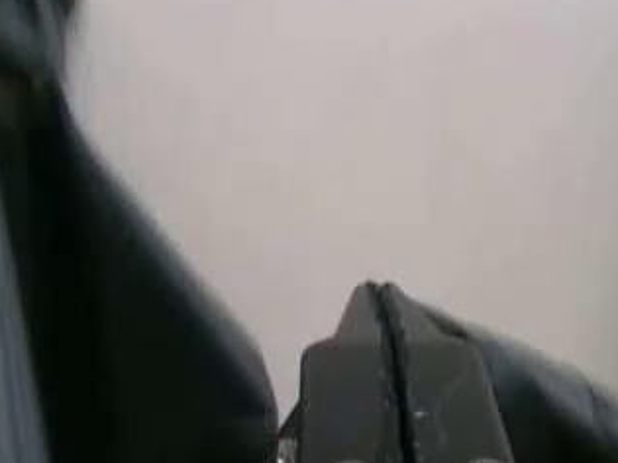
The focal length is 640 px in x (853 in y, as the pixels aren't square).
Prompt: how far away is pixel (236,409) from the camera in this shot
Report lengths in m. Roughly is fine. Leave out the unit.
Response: 0.33

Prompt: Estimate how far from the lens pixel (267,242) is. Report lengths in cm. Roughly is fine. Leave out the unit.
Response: 42

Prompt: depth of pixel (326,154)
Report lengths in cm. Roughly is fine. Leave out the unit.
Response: 44

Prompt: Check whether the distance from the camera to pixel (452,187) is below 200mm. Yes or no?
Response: No

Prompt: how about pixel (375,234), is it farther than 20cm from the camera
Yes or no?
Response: Yes

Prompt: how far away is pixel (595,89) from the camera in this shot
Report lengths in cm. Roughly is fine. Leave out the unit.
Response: 65

